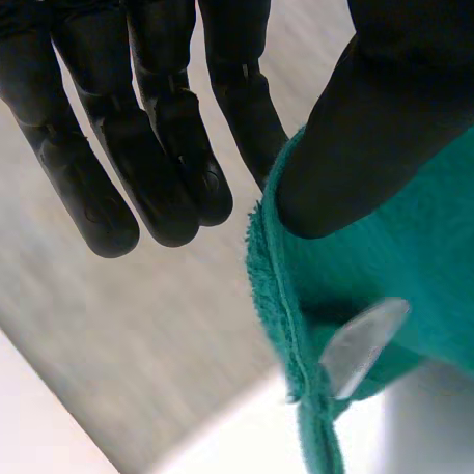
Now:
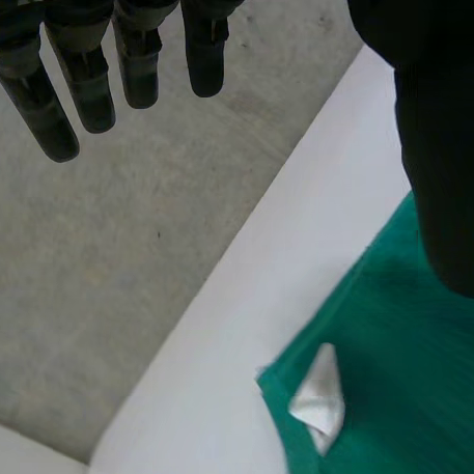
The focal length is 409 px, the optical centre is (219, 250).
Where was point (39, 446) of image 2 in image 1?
[114, 468]
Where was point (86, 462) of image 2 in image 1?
out of view
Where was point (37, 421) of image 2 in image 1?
[120, 443]
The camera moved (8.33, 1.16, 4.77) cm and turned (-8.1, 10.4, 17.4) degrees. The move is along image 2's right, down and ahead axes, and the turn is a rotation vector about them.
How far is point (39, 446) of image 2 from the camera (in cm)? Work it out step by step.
Match in image 1: (114, 468)
Lens distortion: small
Corrected for the turn = (114, 468) rotated by (8.1, -10.4, -17.4) degrees = (104, 439)
Parallax in x = 104 - 39 = 65 px
Pixels from centre = 104 - 219 = -115 px
Depth = (focal length * move right - pixels from centre * move ahead) / parallax = (409 * 8.33 - (-115) * 4.77) / 65 = (3406.97 - (-548.55)) / 65 = 3955.52 / 65 = 60.9 cm
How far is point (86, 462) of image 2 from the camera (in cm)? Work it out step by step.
Match in image 1: out of view, so can't triangulate
Depth ≈ 62.1 cm
